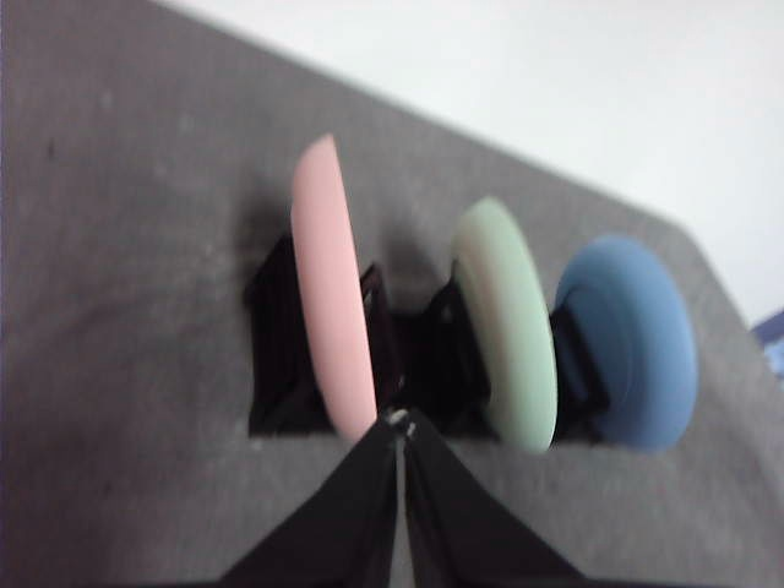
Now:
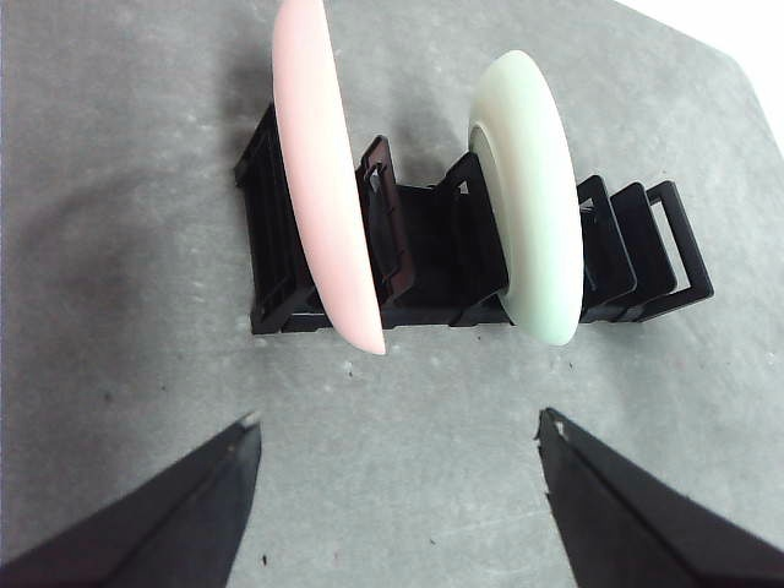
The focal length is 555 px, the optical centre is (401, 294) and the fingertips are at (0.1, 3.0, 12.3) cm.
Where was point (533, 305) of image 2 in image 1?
[513, 414]
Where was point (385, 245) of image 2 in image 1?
[377, 356]
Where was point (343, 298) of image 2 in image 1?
[345, 388]
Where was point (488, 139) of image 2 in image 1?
[467, 266]
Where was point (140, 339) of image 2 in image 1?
[144, 437]
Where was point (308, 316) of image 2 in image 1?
[304, 417]
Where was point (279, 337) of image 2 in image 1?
[274, 440]
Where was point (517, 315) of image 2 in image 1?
[498, 423]
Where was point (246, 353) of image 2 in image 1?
[242, 454]
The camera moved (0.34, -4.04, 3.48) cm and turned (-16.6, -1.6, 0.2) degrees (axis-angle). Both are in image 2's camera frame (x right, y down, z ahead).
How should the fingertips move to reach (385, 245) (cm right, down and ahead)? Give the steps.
Same point in image 1: (377, 356)
Lens distortion: small
With the camera's turn undone = (377, 356) rotated by (16.6, 1.6, -0.2) degrees = (392, 194)
Disparity in y = 194 - 245 = -51 px
Pixels from centre = 194 - 294 = -100 px
Depth = (focal length * move down - pixels from centre * move ahead) / disparity = (555 * (-4.04) - (-100) * 3.48) / (-51) = (-2242.2 - (-348)) / (-51) = -1894.2 / (-51) = 37.1 cm
Right of the camera = (x - centre x) * depth / focal length = (385 - 401) * 37.1 / 555 = -1.1 cm
Down from the camera = (y - centre y) * depth / focal length = (245 - 294) * 37.1 / 555 = -3.3 cm
Offset = (right, down, depth) - fingertips = (-1.1, -3.3, 37.1) - (0.1, 3.0, 12.3) = (-1.2, -6.3, 24.8) cm
Is that point where the fingertips would close? no
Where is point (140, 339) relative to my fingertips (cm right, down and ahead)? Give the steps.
Same point in image 1: (144, 437)
Lens distortion: small
With the camera's turn undone = (144, 437) rotated by (16.6, 1.6, -0.2) degrees = (170, 273)
Disparity in y = 273 - 339 = -66 px
Pixels from centre = 273 - 294 = -21 px
Depth = (focal length * move down - pixels from centre * move ahead) / disparity = (555 * (-4.04) - (-21) * 3.48) / (-66) = (-2242.2 - (-73.08)) / (-66) = -2169.12 / (-66) = 32.9 cm
Right of the camera = (x - centre x) * depth / focal length = (140 - 401) * 32.9 / 555 = -15.5 cm
Down from the camera = (y - centre y) * depth / focal length = (339 - 294) * 32.9 / 555 = 2.7 cm
Offset = (right, down, depth) - fingertips = (-15.5, 2.7, 32.9) - (0.1, 3.0, 12.3) = (-15.6, -0.3, 20.6) cm
Is that point where the fingertips would close? no
